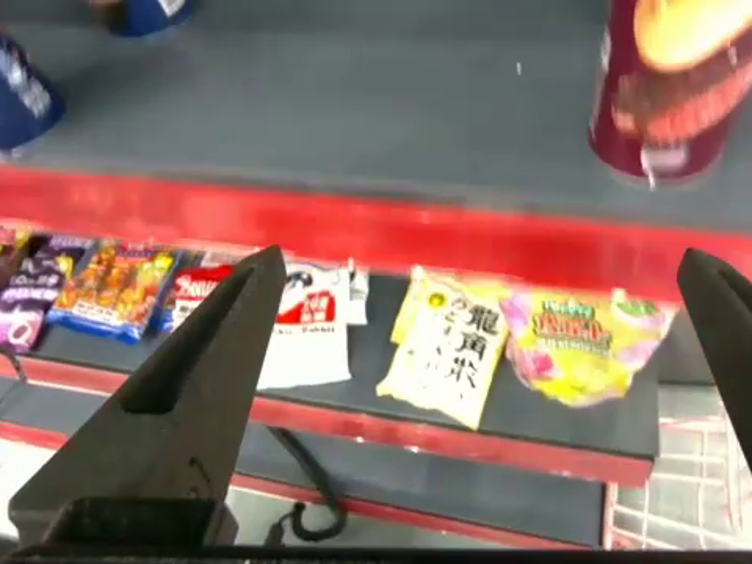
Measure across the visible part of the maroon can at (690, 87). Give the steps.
True size ≈ 5.7 cm
Opposite edges: (601, 74), (745, 96)
Size in pixels = √((745 - 601)² + (96 - 74)²) = 146 px
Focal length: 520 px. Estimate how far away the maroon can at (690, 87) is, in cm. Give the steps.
Distance = focal length × true size / size in pixels = 520 × 5.7 / 146 = 20.3 cm
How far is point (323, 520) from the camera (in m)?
1.014
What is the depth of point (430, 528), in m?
0.966
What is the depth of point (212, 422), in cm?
8.7
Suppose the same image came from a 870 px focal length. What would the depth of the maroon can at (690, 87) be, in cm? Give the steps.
Distance = focal length × true size / size in pixels = 870 × 5.7 / 146 = 34.0 cm
